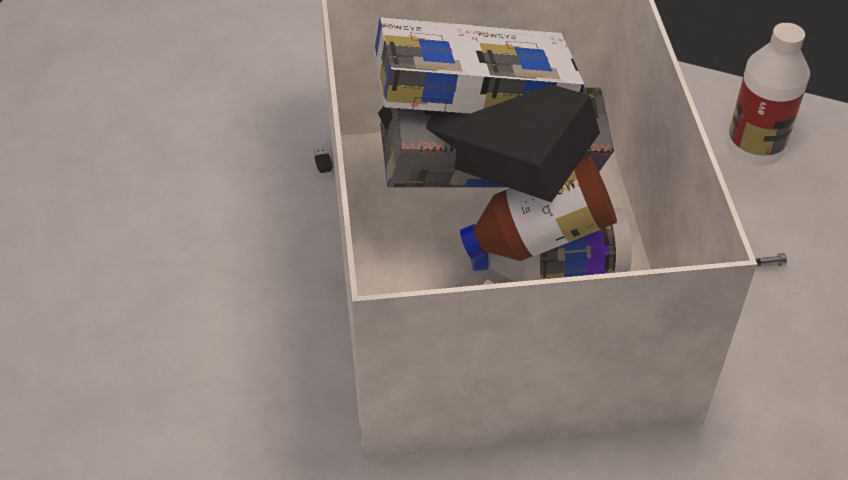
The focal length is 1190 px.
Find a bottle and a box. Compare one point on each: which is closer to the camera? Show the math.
Bottle: at (769, 98), depth ≈ 118.9 cm
Box: at (467, 64), depth ≈ 103.5 cm
Comparison: 103.5 < 118.9
Answer: box
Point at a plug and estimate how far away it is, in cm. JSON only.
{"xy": [322, 160], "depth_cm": 125.1}
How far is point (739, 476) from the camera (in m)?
1.016
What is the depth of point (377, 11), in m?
1.162
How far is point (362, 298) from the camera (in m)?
0.861
